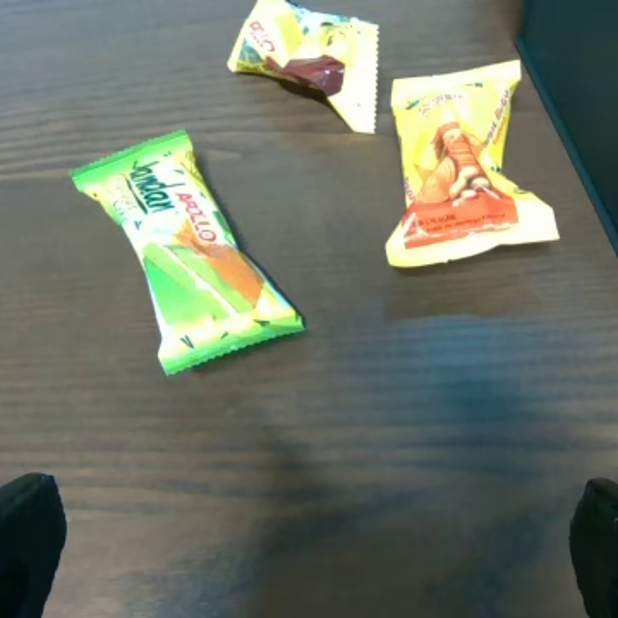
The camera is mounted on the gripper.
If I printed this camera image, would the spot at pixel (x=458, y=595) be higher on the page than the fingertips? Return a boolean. false
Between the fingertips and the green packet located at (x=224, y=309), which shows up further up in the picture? the green packet located at (x=224, y=309)
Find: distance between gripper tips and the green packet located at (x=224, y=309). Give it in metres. 0.126
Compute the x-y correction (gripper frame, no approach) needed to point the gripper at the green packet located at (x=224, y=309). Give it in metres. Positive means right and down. (-0.033, 0.021)
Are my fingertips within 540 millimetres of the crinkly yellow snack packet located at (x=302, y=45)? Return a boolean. true
